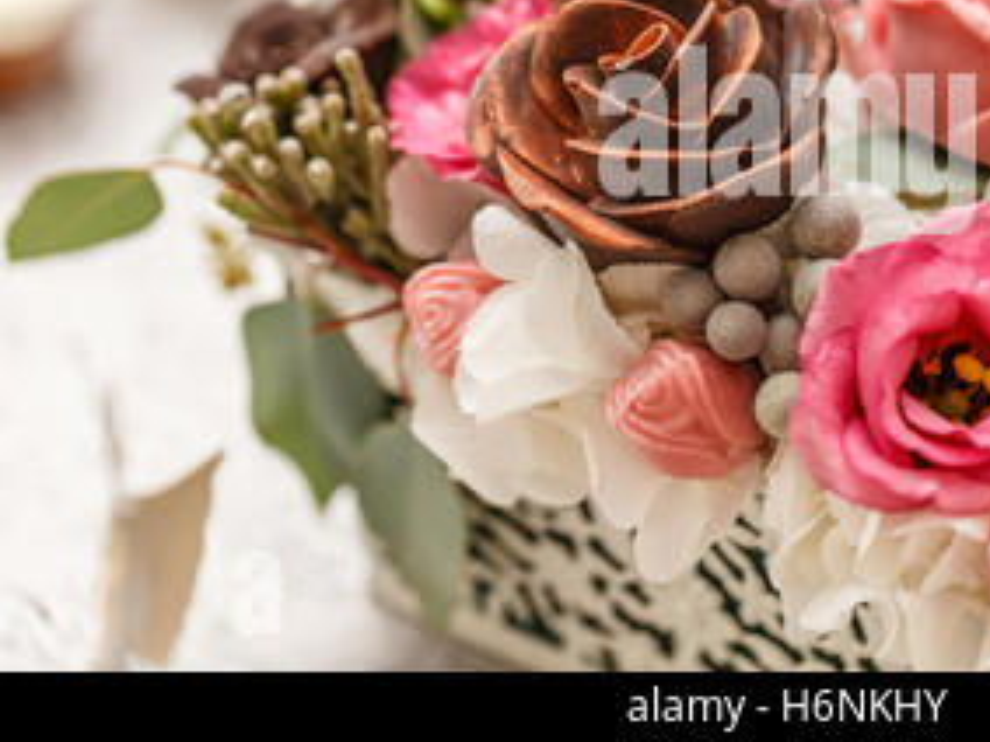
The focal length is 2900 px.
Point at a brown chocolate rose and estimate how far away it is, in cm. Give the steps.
Pixel: (662, 103)
Opposite edges: (488, 166), (834, 36)
Apparent span = sqrt((834 - 488)**2 + (166 - 36)**2) = 370 px
True span ~ 5.6 cm
Distance = focal length * true span / apparent span = 2900 * 5.6 / 370 = 43.9 cm
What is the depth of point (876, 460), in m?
0.42
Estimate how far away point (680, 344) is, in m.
0.45
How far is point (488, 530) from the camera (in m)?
0.53
